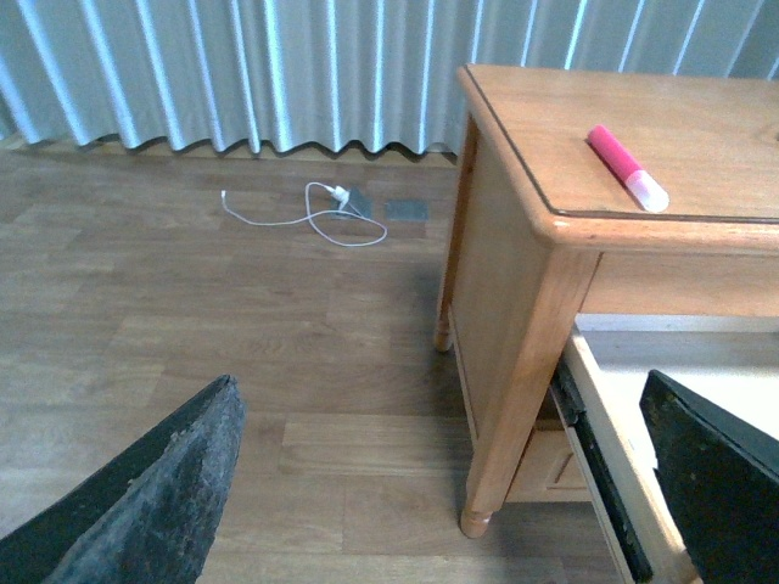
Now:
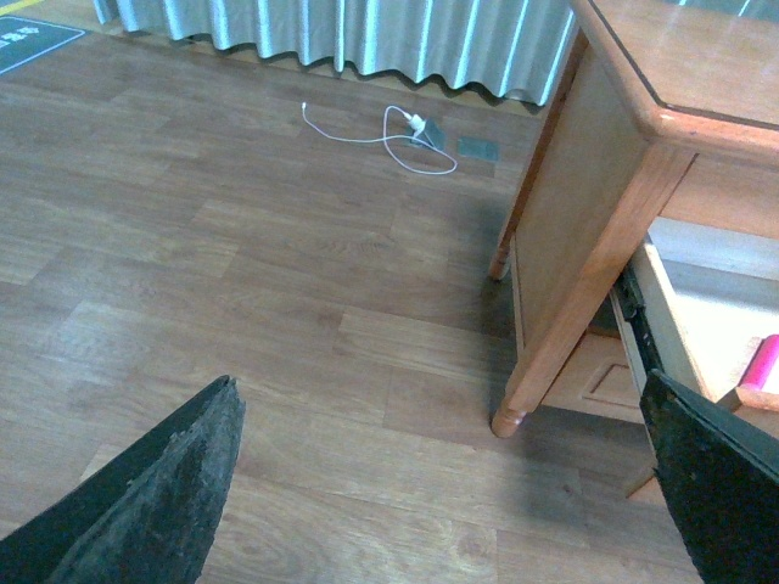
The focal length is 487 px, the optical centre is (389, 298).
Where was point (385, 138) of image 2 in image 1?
[309, 215]
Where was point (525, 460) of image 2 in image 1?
[502, 560]
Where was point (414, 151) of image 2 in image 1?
[342, 224]
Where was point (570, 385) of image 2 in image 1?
[531, 479]
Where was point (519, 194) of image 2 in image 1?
[447, 265]
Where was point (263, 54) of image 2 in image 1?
[176, 146]
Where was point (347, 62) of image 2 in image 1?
[263, 141]
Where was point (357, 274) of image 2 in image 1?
[296, 373]
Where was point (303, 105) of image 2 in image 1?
[223, 193]
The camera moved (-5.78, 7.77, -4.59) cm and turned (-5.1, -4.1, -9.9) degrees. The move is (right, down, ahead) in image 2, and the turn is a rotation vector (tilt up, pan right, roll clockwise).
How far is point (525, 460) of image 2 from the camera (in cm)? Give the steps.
In image 1: (502, 560)
Lens distortion: small
Without the rotation = (502, 560) rotated by (5.1, 4.1, 9.9) degrees = (491, 528)
Disparity in y = 528 - 460 = 68 px
Pixels from centre = 528 - 298 = 230 px
Depth = (focal length × move down - pixels from centre × move ahead) / disparity = (487 × 7.77 - 230 × (-4.59)) / 68 = (3783.99 - (-1055.7)) / 68 = 4839.69 / 68 = 71.2 cm
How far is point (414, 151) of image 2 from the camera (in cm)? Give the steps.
In image 1: (342, 224)
Lens distortion: small
Without the rotation = (342, 224) rotated by (5.1, 4.1, 9.9) degrees = (394, 175)
Disparity in y = 175 - 151 = 24 px
Pixels from centre = 175 - 298 = -123 px
Depth = (focal length × move down - pixels from centre × move ahead) / disparity = (487 × 7.77 - (-123) × (-4.59)) / 24 = (3783.99 - 564.57) / 24 = 3219.42 / 24 = 134.1 cm
